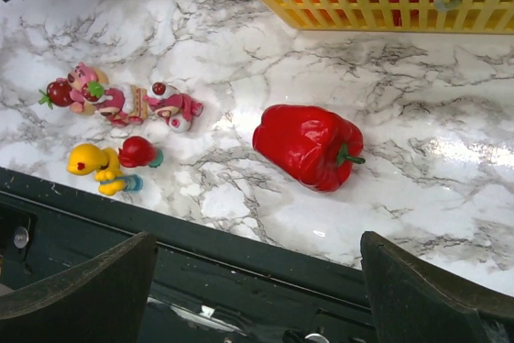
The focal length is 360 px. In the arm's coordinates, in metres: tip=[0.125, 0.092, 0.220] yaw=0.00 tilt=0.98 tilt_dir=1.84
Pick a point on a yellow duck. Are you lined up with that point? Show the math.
Yellow duck: pixel (88, 158)
Spot straight below the gripper: (345, 223)
Gap right in the picture ≈ -0.277 m
Gap up in the picture ≈ 0.073 m
Picture right, in the arm's axes = (cos(yaw), sin(yaw)) = (cos(0.00), sin(0.00)) = (1.000, 0.000)
Picture up, in the arm's axes = (-sin(yaw), cos(yaw)) = (0.000, 1.000)
Move = gap right × picture right + gap up × picture up = -0.277 × (1.000, 0.000) + 0.073 × (0.000, 1.000) = (-0.277, 0.073) m
Goal = tip + move = (0.125, 0.092) + (-0.277, 0.073) = (-0.152, 0.165) m
Length of the move = √((-0.277)² + 0.073²) = 0.286 m
Lined up (within 0.02 m)? 0.286 ≥ 0.02, so no
